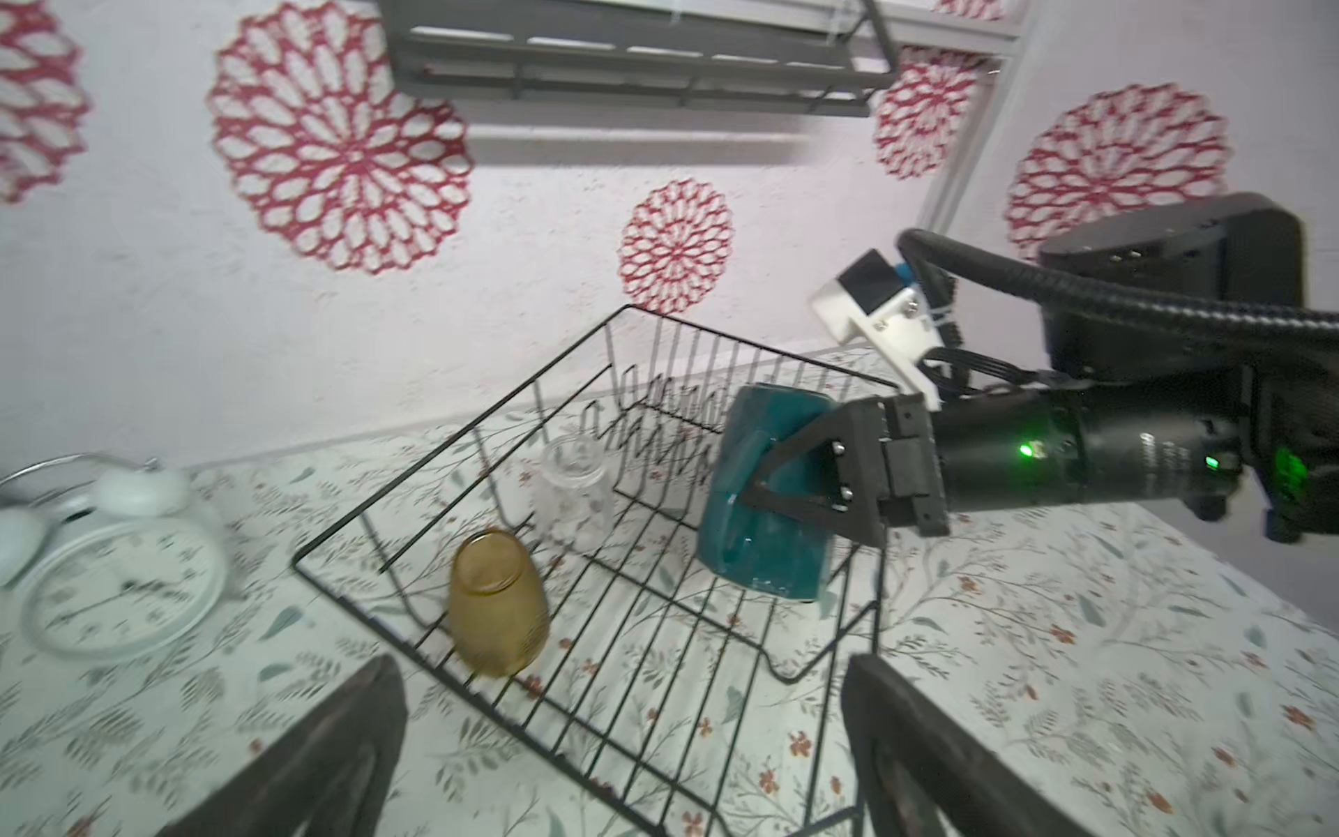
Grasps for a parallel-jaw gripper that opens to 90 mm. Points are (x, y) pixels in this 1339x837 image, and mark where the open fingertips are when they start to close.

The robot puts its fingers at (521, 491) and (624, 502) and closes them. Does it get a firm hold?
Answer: Yes

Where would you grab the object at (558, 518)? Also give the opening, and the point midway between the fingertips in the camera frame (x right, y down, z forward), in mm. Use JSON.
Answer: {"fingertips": [[527, 480], [617, 503]], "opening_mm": 82, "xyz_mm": [-57, 62, 403]}

